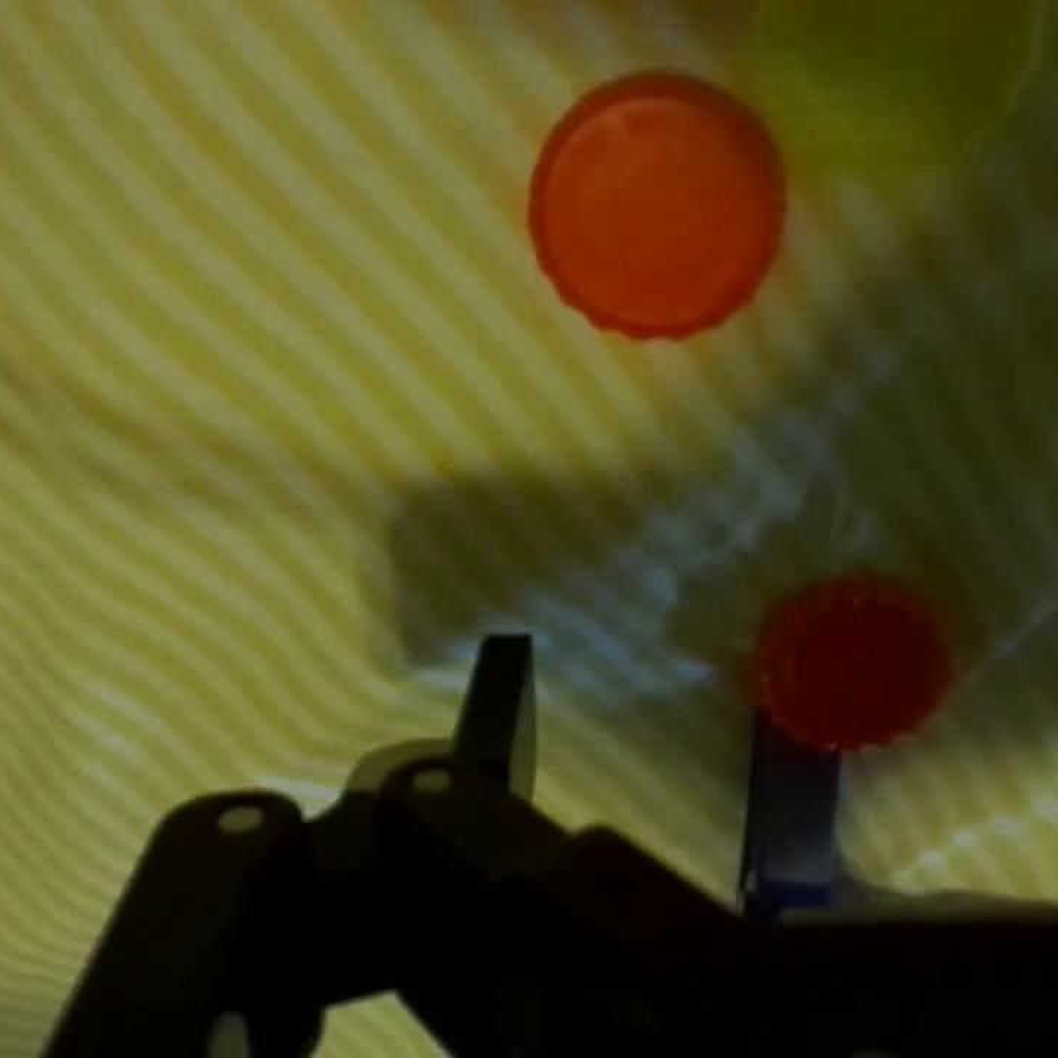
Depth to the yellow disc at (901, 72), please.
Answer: 12.3 cm.
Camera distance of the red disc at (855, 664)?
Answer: 17.1 cm.
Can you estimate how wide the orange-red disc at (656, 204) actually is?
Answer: 3.2 cm.
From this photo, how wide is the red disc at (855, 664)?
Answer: 3.2 cm.
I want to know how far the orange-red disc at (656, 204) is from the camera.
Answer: 13.4 cm.
